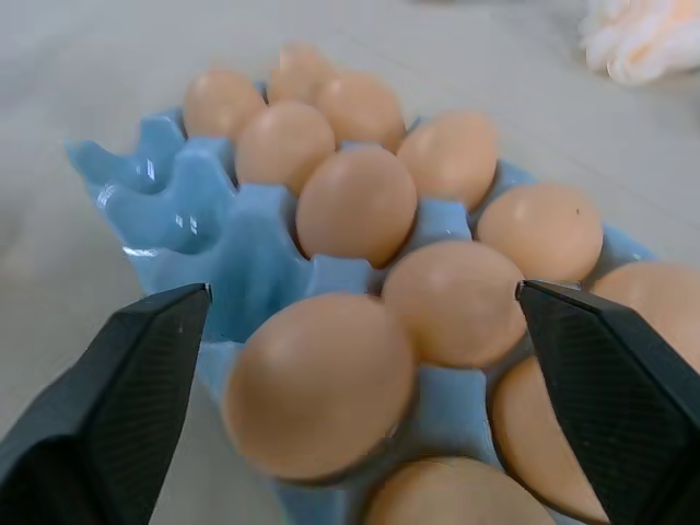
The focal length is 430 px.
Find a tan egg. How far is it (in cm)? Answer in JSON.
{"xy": [545, 226], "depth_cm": 14.0}
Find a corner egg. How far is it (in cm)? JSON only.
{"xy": [448, 153], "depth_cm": 17.1}
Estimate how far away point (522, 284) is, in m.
0.10
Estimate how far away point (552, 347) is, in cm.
8.6
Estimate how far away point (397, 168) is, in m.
0.15
